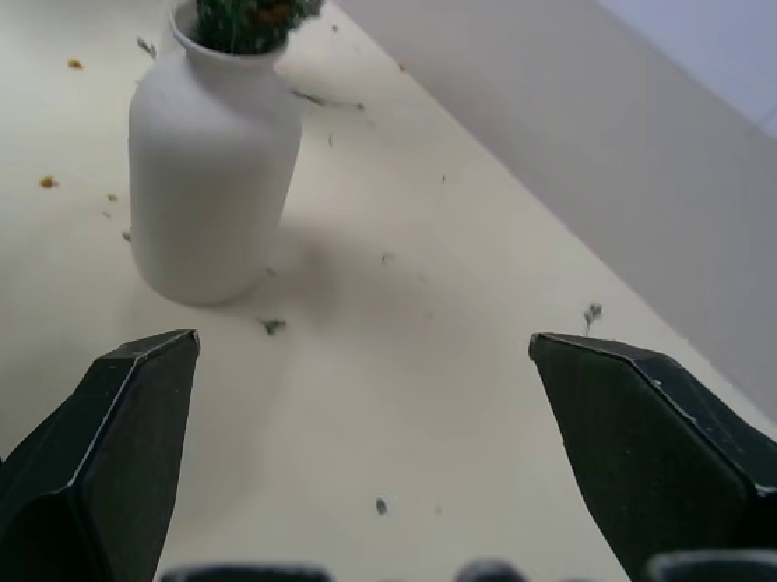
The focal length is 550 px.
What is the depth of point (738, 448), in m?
0.061
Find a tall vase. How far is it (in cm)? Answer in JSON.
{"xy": [213, 119], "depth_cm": 22.5}
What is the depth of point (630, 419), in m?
0.075
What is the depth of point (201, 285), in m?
0.296
